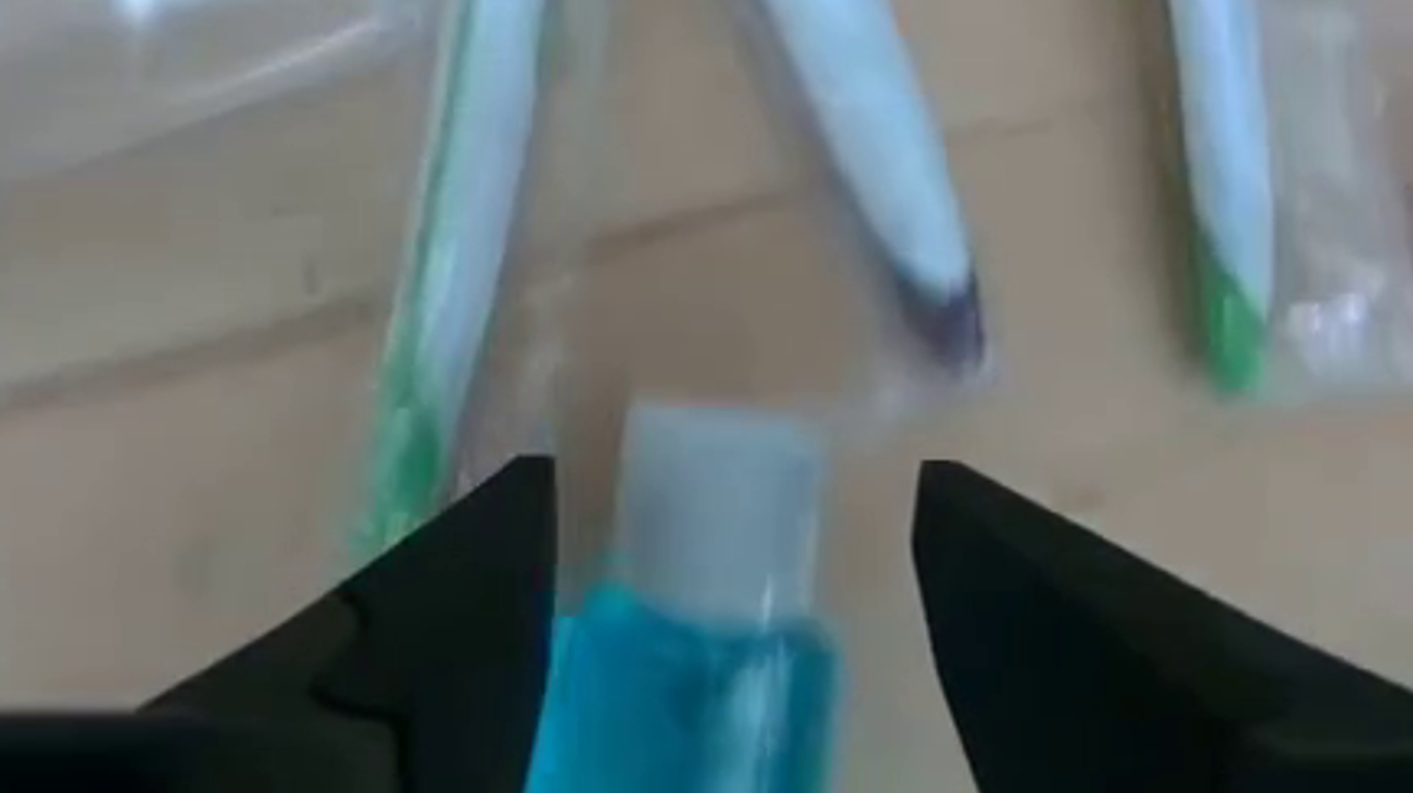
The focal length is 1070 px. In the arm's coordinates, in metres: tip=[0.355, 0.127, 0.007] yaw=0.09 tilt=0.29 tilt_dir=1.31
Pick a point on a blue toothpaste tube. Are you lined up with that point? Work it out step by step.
Blue toothpaste tube: at (677, 680)
Going straight down, the gripper lands at: (739, 499)
Gap right in the picture ≈ -0.007 m
Gap up in the picture ≈ -0.018 m
Picture right, in the arm's axes = (cos(yaw), sin(yaw)) = (cos(0.09), sin(0.09)) = (0.996, 0.090)
Picture up, in the arm's axes = (-sin(yaw), cos(yaw)) = (-0.090, 0.996)
Move = gap right · picture right + gap up · picture up = -0.007 · (0.996, 0.090) + (-0.018) · (-0.090, 0.996) = (-0.005, -0.019) m
Goal = tip + move = (0.355, 0.127) + (-0.005, -0.019) = (0.350, 0.108) m
Distance to move = √((-0.005)² + (-0.019)²) = 0.01965 m
Lined up (within 0.02 m)? 0.01965 < 0.02, so yes
